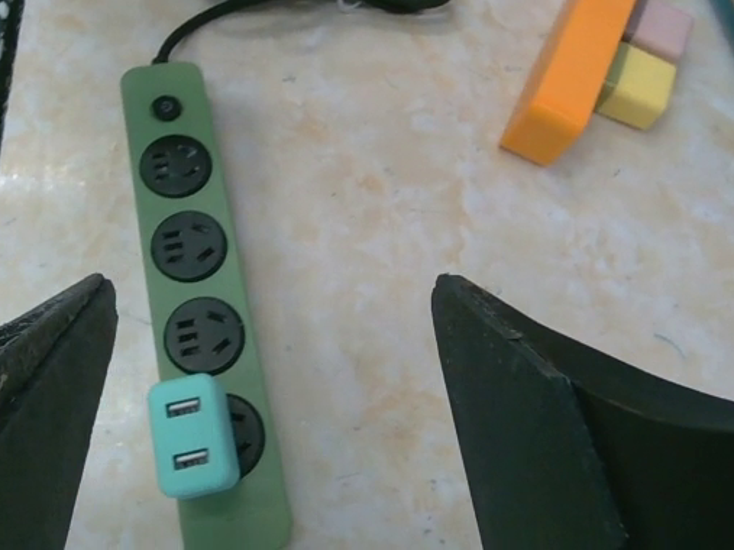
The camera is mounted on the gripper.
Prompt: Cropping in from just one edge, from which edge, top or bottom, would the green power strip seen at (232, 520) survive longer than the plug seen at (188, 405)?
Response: top

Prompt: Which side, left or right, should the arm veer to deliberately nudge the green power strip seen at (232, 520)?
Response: left

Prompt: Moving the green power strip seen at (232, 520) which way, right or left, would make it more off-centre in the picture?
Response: left

